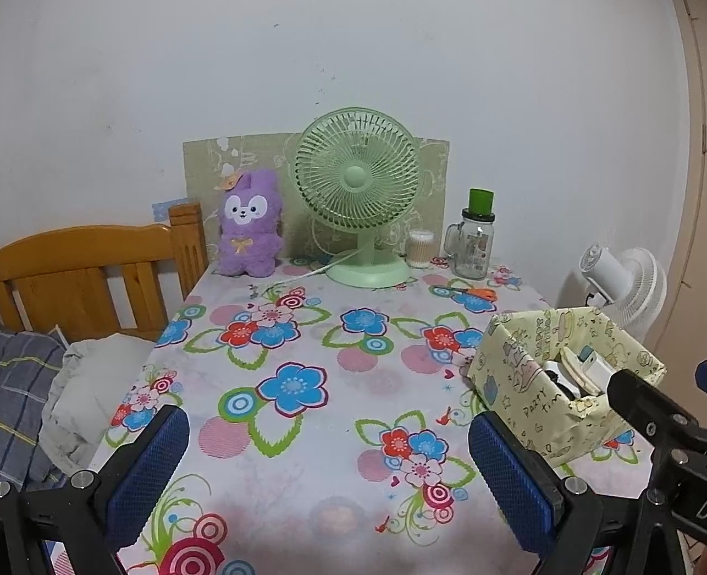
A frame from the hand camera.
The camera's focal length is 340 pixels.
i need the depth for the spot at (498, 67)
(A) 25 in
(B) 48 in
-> A
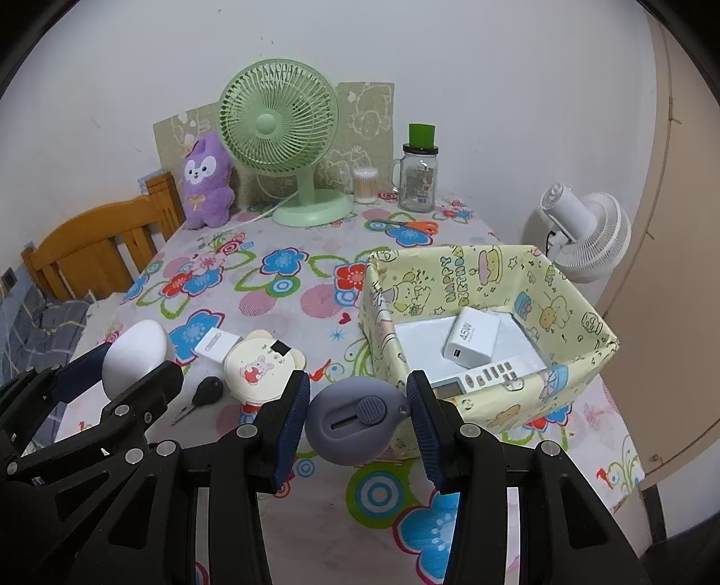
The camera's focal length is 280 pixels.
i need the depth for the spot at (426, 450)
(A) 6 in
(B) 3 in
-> B
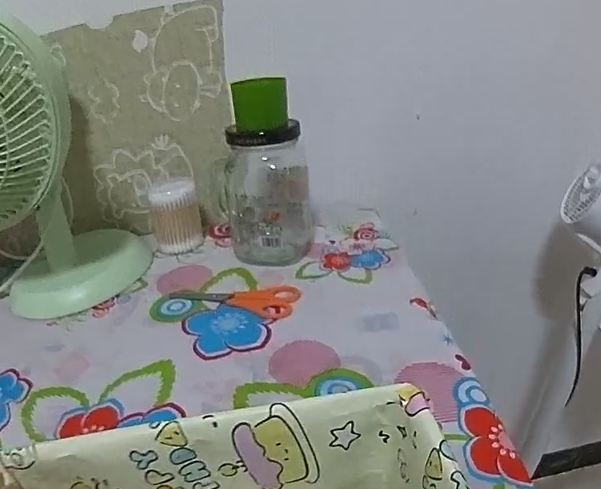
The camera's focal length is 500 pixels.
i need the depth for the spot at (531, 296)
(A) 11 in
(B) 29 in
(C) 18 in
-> B
